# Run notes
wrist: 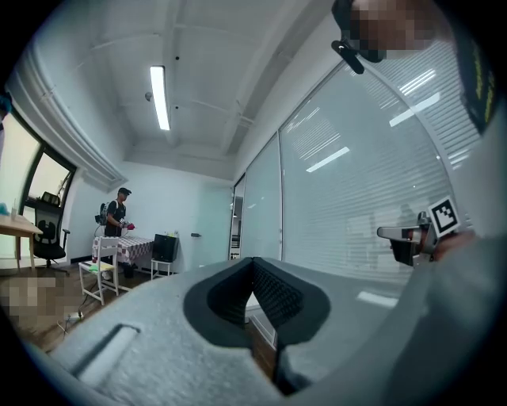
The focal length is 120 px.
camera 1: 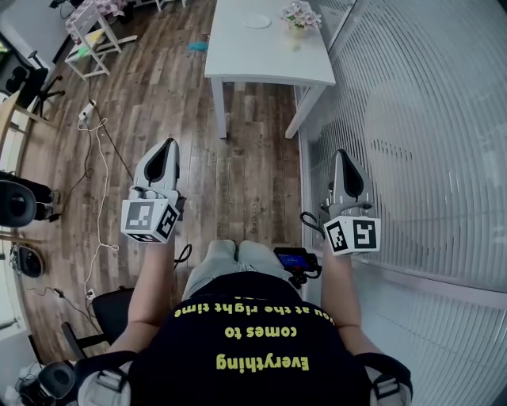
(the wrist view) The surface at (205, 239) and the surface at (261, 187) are 1.89 metres apart.
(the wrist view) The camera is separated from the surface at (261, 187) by 1.59 metres.
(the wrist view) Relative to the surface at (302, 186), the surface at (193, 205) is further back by 1.74 metres.
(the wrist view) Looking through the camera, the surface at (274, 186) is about 1.28 metres away.
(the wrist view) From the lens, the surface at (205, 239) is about 2.57 metres away.
